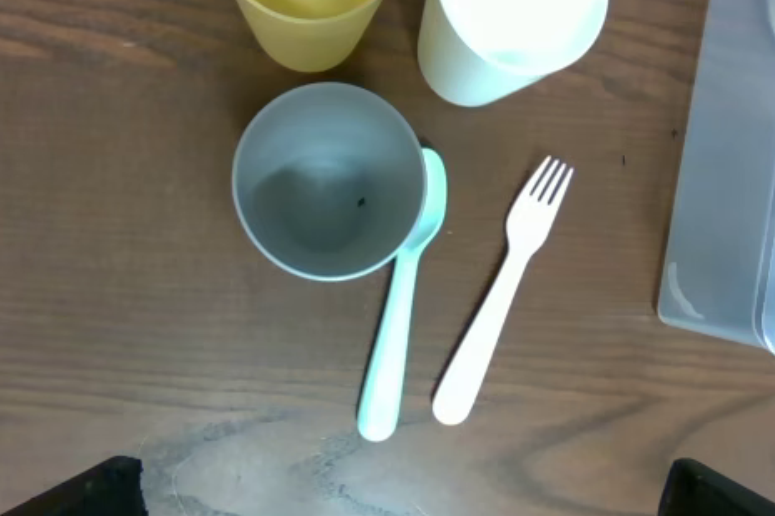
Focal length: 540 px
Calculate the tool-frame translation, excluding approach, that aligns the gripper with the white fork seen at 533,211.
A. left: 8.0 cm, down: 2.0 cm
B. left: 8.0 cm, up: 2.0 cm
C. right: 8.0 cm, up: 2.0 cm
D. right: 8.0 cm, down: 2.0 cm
D
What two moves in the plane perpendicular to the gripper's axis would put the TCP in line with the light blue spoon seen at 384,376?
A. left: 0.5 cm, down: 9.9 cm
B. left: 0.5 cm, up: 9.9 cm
A
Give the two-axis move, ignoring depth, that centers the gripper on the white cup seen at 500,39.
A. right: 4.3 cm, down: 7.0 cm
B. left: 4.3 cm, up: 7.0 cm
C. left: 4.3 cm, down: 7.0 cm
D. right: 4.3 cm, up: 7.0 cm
D
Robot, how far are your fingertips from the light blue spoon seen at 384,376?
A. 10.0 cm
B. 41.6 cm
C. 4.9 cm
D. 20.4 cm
D
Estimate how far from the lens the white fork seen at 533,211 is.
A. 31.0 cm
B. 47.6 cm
A
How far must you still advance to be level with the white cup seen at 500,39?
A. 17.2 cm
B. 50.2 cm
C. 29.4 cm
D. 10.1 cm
A
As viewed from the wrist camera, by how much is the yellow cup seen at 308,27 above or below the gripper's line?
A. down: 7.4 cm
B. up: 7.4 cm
B
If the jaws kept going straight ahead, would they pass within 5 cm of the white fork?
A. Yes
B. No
B
